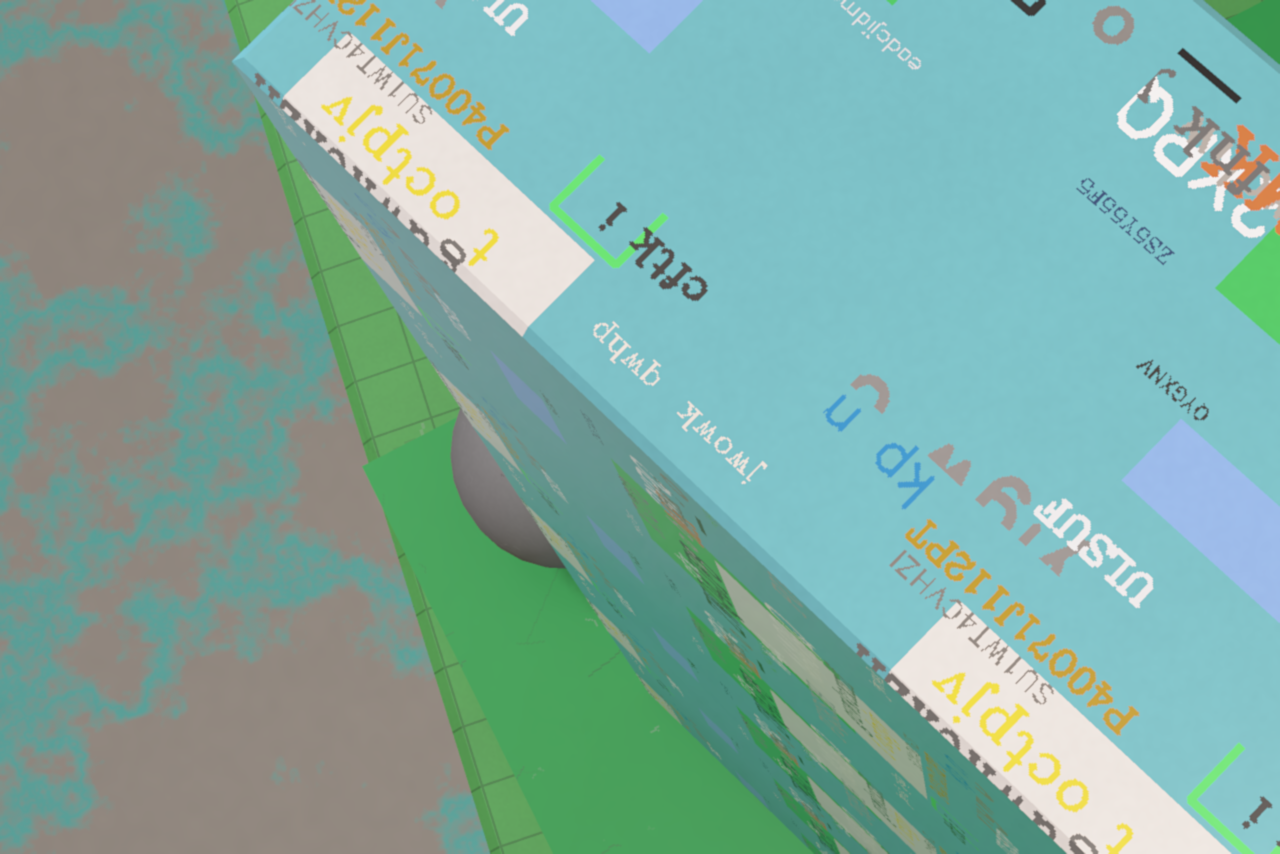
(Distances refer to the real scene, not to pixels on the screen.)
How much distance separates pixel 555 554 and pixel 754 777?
0.191ft

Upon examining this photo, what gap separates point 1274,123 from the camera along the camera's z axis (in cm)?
23.6

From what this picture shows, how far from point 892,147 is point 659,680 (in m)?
0.248

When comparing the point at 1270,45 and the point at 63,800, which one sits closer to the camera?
the point at 1270,45

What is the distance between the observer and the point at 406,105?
0.243 metres

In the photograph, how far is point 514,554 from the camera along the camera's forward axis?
1.733 feet

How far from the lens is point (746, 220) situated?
238mm

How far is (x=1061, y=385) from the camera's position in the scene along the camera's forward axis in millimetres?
233

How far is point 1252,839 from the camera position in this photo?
0.732ft

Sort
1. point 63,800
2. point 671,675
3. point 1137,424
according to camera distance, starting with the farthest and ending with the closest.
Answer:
1. point 63,800
2. point 671,675
3. point 1137,424

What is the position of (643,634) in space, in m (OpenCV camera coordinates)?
(0.000, 0.027, 0.418)

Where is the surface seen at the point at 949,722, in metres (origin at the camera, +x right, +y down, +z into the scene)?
(0.022, 0.021, 0.227)

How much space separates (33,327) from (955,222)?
1382 millimetres

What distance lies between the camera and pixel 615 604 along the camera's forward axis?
41.4 centimetres

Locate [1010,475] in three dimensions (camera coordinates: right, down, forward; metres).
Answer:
(0.027, 0.004, 0.231)

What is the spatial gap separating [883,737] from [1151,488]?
45 millimetres

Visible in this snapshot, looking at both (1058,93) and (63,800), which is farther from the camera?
(63,800)

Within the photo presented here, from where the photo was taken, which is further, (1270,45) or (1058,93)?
(1270,45)

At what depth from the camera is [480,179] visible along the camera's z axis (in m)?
0.241

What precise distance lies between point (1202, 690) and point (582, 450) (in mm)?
68

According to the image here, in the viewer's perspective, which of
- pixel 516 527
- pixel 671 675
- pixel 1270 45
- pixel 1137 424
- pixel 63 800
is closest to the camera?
pixel 1137 424

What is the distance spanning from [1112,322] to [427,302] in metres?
0.070

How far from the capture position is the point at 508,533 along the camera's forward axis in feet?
1.710
